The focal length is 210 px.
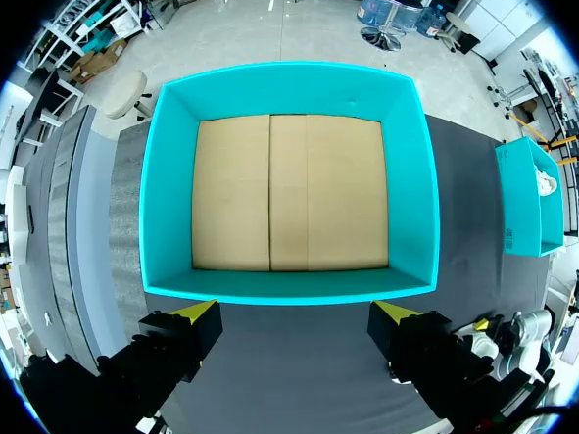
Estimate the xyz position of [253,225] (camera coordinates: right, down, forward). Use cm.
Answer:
(-6.0, 1.4, 34.0)

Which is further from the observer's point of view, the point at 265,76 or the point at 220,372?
the point at 220,372

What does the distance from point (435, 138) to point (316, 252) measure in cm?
35.9

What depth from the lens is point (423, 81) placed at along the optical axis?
0.359 metres

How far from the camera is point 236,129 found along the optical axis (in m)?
0.349

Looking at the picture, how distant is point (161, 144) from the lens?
243 mm

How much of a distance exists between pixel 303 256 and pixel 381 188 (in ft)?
0.600

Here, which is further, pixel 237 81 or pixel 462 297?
pixel 462 297

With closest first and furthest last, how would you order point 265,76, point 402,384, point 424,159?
point 424,159 < point 265,76 < point 402,384

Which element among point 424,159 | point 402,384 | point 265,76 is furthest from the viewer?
point 402,384

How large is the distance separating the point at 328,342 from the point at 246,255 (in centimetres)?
22.5

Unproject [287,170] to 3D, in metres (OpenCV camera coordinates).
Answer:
(-0.004, -0.078, 0.345)

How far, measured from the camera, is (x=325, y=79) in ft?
0.810

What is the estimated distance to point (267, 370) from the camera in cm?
33.4

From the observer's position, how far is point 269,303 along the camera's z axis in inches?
8.04

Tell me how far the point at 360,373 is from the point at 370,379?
0.129ft

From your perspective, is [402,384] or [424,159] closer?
[424,159]

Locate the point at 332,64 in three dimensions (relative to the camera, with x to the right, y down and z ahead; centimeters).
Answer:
(5.5, -20.3, 21.5)

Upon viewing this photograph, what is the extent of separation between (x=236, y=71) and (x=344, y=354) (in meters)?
0.511

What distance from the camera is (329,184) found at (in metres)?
0.343

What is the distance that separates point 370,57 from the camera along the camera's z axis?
36.9cm

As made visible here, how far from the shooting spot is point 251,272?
0.328 meters

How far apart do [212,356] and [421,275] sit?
0.414 meters
